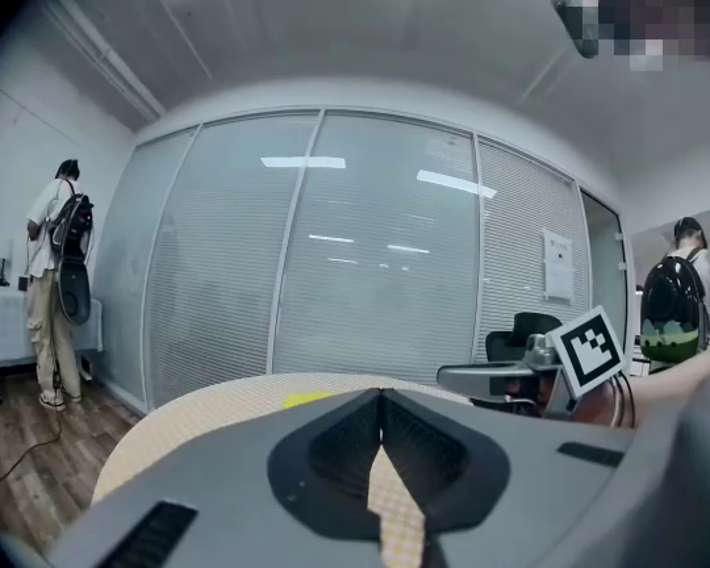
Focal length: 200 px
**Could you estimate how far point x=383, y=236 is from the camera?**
It's roughly 104.0 cm from the lens.

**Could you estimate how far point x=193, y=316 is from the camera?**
It's roughly 103.1 cm from the lens.

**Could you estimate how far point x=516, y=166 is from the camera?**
It's roughly 108.5 cm from the lens.

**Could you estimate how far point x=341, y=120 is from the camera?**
It's roughly 116.0 cm from the lens.

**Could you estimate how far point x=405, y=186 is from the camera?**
It's roughly 107.4 cm from the lens.

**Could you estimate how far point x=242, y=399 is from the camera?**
It's roughly 50.1 cm from the lens.

